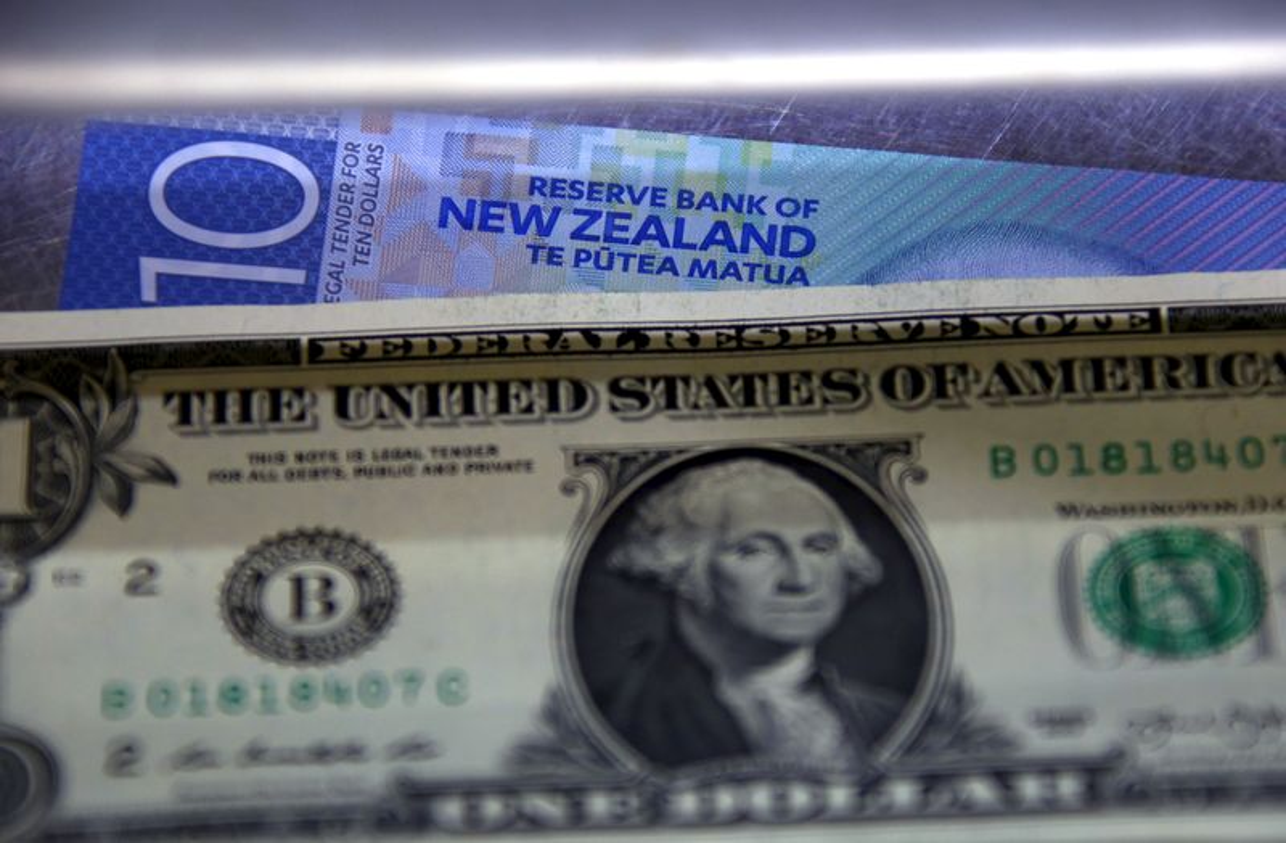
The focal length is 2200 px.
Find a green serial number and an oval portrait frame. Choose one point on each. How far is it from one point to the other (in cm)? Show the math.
Green serial number: pixel (280, 694), depth ~ 22.0 cm
Oval portrait frame: pixel (780, 452), depth ~ 22.5 cm
Gap in the image plane ~ 5.6 cm
Depth gap = 22.5 - 22.0 = 0.5 cm
Distance = sqrt(gap in the image plane**2 + depth gap**2) = sqrt(5.6**2 + 0.5**2) = 5.6 cm
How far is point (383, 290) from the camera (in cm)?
23.5
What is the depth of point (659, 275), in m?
0.24
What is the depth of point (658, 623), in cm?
22.1
